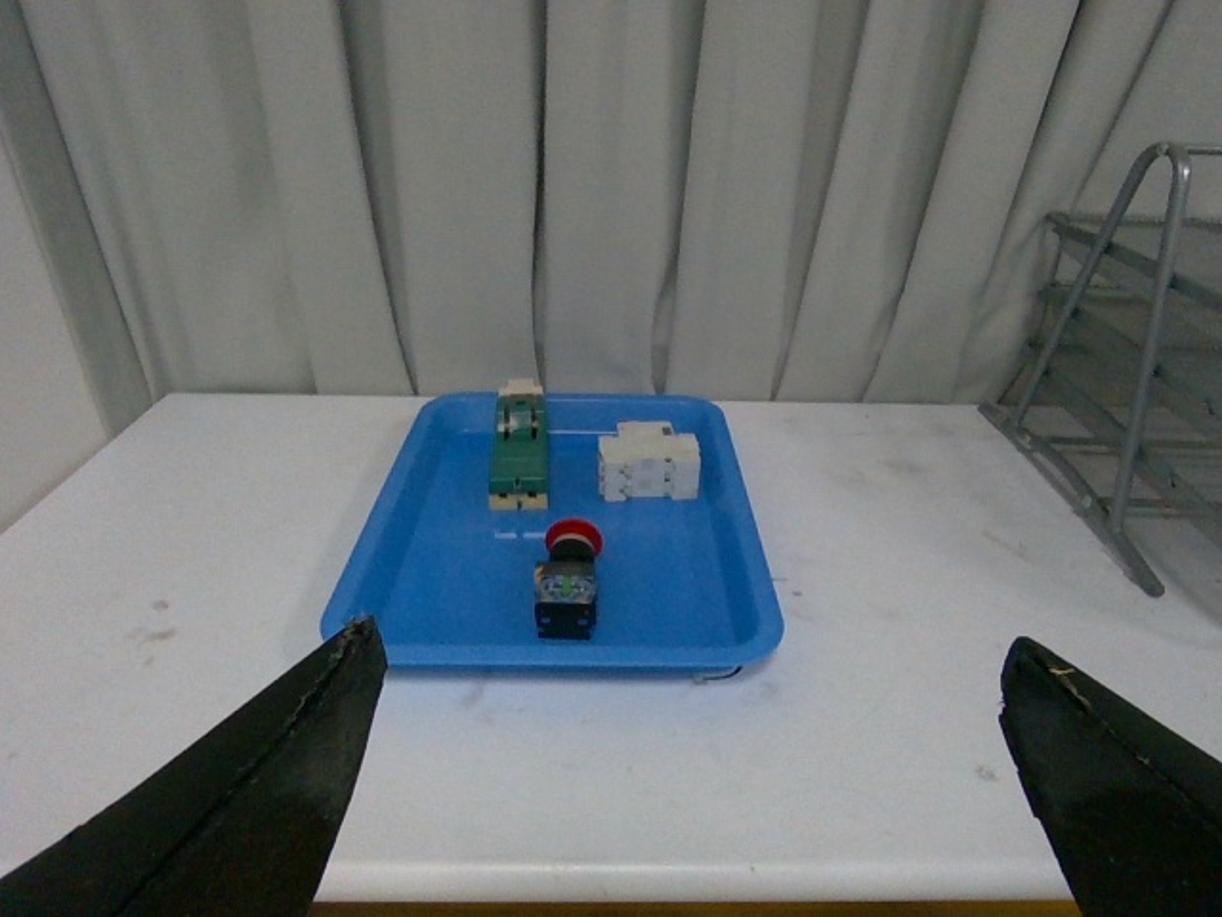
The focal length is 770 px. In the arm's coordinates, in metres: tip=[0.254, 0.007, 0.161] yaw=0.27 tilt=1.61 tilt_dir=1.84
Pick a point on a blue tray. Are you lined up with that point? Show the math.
Blue tray: at (442, 595)
Going straight down, the gripper lands: below the picture
Offset right in the picture ≈ -0.112 m
Offset up in the picture ≈ 0.323 m
Picture right, in the arm's axes = (cos(yaw), sin(yaw)) = (cos(0.27), sin(0.27)) = (0.964, 0.267)
Picture up, in the arm's axes = (-sin(yaw), cos(yaw)) = (-0.267, 0.964)
Move = offset right · picture right + offset up · picture up = -0.112 · (0.964, 0.267) + 0.323 · (-0.267, 0.964) = (-0.194, 0.281) m
Goal = tip + move = (0.254, 0.007) + (-0.194, 0.281) = (0.060, 0.288) m
Distance to move = √((-0.194)² + 0.281²) = 0.341 m
Lined up (within 0.02 m)? 0.341 ≥ 0.02, so no
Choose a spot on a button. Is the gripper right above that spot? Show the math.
Button: at (569, 579)
Going straight down, the gripper lands: below the picture
Offset right in the picture ≈ -0.027 m
Offset up in the picture ≈ 0.300 m
Picture right, in the arm's axes = (cos(yaw), sin(yaw)) = (cos(0.27), sin(0.27)) = (0.964, 0.267)
Picture up, in the arm's axes = (-sin(yaw), cos(yaw)) = (-0.267, 0.964)
Move = offset right · picture right + offset up · picture up = -0.027 · (0.964, 0.267) + 0.300 · (-0.267, 0.964) = (-0.106, 0.282) m
Goal = tip + move = (0.254, 0.007) + (-0.106, 0.282) = (0.148, 0.289) m
Distance to move = √((-0.106)² + 0.282²) = 0.301 m
Lined up (within 0.02 m)? 0.301 ≥ 0.02, so no
